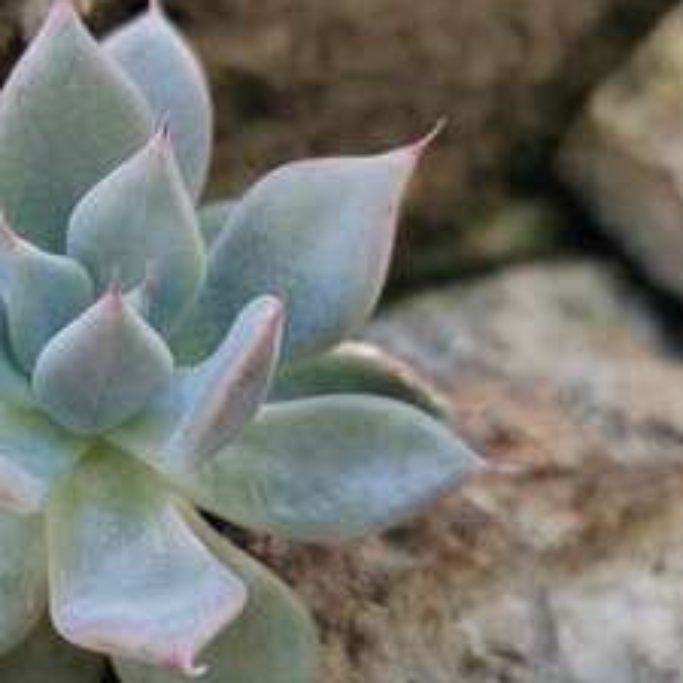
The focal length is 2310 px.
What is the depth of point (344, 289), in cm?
27.7
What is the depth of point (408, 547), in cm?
31.0
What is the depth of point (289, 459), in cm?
27.7
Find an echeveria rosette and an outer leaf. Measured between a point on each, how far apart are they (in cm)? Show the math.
Echeveria rosette: at (59, 399), depth ~ 27.2 cm
Outer leaf: at (332, 468), depth ~ 27.5 cm
Offset in the image plane ~ 3.4 cm
Depth offset = 27.5 - 27.2 = 0.3 cm
Straight-line distance = sqrt(offset in the image plane**2 + depth offset**2) = sqrt(3.4**2 + 0.3**2) = 3.4 cm
